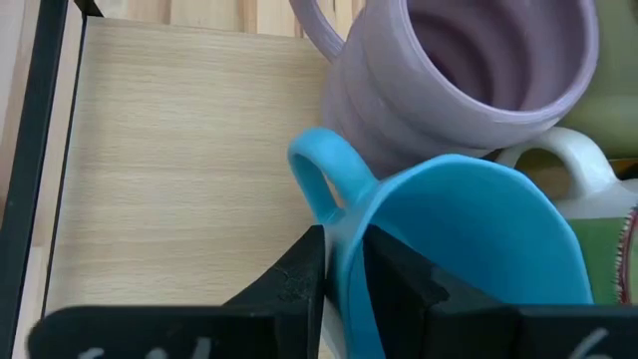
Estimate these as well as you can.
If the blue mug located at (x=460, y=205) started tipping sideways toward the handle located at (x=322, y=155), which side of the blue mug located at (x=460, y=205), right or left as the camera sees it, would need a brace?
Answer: left
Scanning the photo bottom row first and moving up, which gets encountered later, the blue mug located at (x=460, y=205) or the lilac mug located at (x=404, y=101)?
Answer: the lilac mug
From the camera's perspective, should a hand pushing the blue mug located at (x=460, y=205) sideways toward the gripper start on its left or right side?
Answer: right
